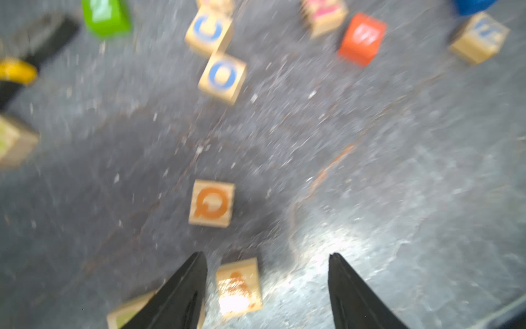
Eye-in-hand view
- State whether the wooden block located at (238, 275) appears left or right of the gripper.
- left
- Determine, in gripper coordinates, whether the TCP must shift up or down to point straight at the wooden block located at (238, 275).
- down
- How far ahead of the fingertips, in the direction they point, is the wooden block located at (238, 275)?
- 0.022m
